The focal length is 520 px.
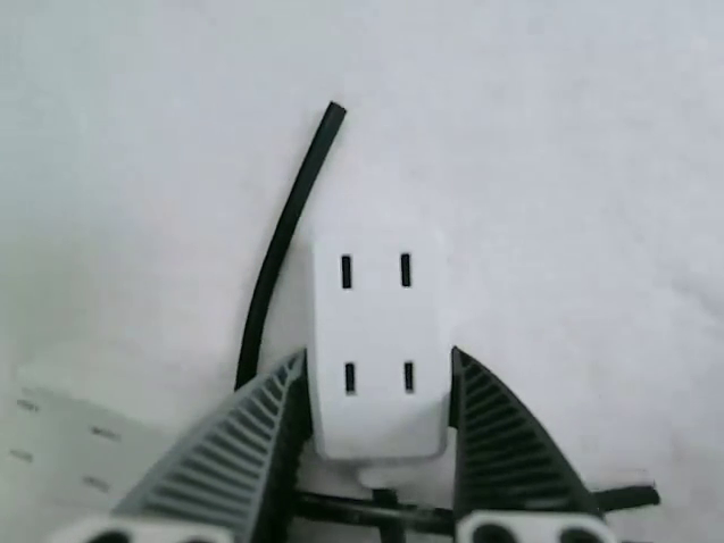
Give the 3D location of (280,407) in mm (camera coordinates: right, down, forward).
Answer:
(-16, 26, 100)

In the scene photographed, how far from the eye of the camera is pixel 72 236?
106 millimetres

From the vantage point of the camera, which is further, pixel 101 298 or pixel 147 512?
pixel 101 298

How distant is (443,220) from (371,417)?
42 millimetres

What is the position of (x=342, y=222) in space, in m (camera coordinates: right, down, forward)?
(-0.004, -0.010, 0.102)

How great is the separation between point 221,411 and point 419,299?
44 mm

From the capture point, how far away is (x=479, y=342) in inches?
4.15

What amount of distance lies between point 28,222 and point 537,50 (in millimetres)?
105

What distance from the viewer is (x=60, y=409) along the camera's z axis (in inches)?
4.52

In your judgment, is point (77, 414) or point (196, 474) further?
point (77, 414)

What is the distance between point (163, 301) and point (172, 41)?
51mm

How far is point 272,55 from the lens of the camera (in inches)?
3.77

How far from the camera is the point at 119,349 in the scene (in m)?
0.111

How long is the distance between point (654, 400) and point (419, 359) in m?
0.048

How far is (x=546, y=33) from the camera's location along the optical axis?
9.3cm

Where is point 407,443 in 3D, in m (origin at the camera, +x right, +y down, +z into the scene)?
(0.009, 0.035, 0.105)

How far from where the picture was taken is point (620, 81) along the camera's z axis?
0.094 m

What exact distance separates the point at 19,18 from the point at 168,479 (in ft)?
0.300

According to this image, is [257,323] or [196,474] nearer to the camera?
[196,474]

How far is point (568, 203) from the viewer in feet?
0.324

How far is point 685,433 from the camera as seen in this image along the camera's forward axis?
10.8 centimetres
